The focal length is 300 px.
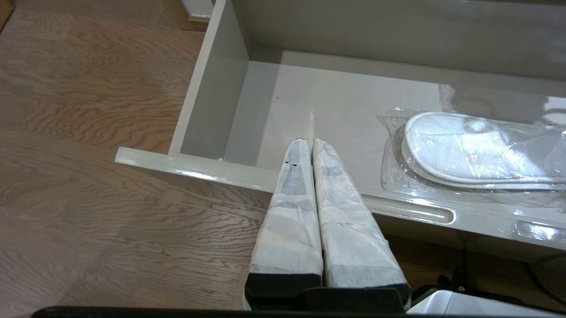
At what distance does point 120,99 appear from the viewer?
1070 mm

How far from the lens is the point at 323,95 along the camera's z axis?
550mm

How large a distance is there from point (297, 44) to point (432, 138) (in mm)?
291

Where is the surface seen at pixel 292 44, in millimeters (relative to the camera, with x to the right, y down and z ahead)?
(18, -215, 558)

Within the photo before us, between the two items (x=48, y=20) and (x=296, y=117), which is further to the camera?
(x=48, y=20)

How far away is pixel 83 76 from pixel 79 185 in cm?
42.8

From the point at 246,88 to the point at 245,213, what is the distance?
44.3cm

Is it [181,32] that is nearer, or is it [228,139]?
[228,139]

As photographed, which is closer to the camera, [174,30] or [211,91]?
[211,91]

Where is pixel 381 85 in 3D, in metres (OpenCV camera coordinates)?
(0.179, -0.134, 0.541)

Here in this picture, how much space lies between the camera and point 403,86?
0.536m

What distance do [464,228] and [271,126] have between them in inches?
13.56

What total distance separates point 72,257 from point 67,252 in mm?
27

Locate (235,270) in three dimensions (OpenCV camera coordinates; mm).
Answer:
(-138, 324, 854)

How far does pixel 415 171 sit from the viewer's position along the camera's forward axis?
0.473 metres

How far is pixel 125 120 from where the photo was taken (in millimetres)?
1041

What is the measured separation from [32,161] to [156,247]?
0.608 metres

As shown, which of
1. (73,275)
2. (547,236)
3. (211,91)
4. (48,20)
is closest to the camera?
(547,236)

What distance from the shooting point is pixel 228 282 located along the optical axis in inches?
33.36

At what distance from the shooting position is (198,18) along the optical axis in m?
1.093

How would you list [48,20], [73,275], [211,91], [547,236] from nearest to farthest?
[547,236], [211,91], [73,275], [48,20]

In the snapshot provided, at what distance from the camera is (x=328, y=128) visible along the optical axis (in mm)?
532

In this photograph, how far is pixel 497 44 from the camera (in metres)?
0.451
